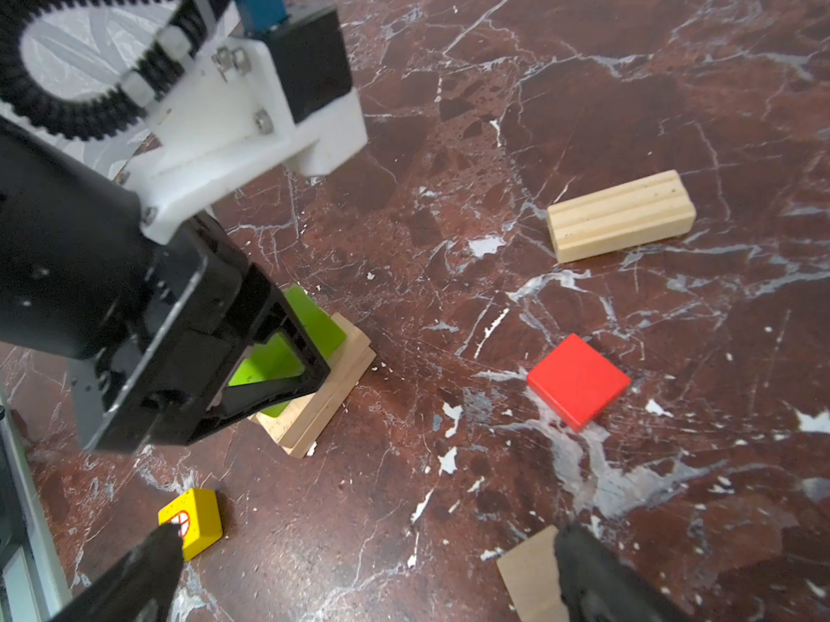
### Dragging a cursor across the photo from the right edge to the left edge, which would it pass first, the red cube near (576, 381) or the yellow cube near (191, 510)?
the red cube

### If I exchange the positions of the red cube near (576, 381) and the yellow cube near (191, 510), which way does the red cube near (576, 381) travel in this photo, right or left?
left

